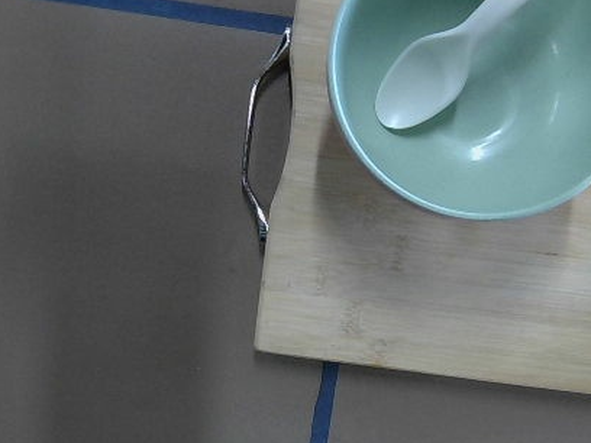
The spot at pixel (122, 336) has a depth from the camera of 0.369 m.
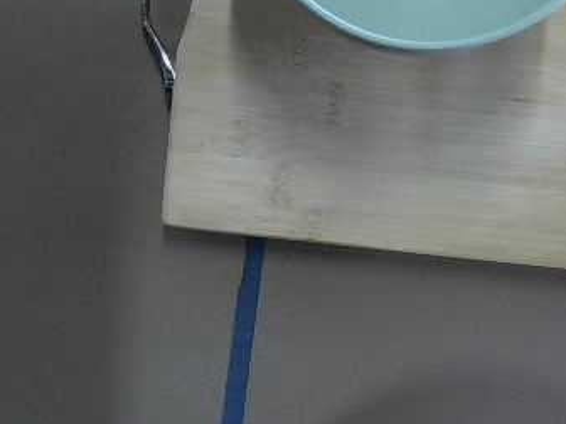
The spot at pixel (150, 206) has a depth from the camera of 0.353 m.
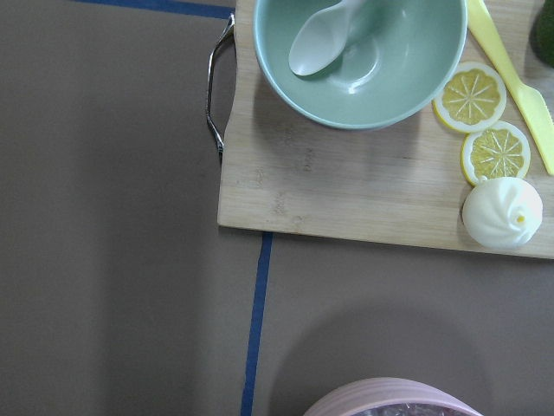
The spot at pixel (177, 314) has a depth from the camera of 0.350 m.
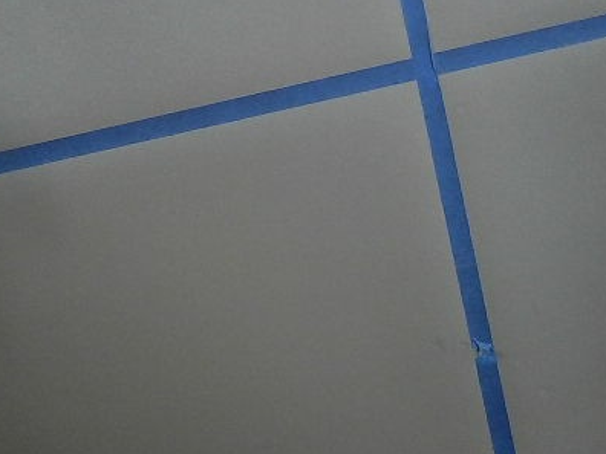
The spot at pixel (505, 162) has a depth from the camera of 0.321 m.
